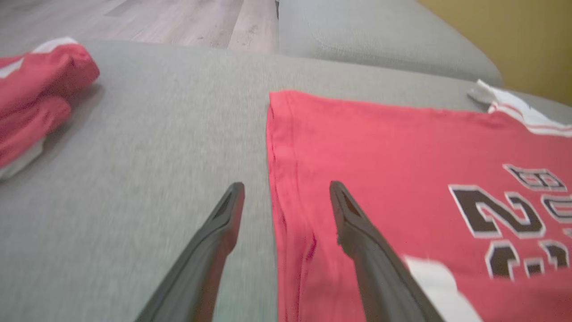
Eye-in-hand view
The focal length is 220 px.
Give the pixel coordinates of any hem. (272, 179)
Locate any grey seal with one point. I can't find the grey seal in this picture.
Do you think the spot at pixel (173, 220) or the spot at pixel (312, 149) is closer to the camera? Tell me briefly. Looks like the spot at pixel (173, 220).
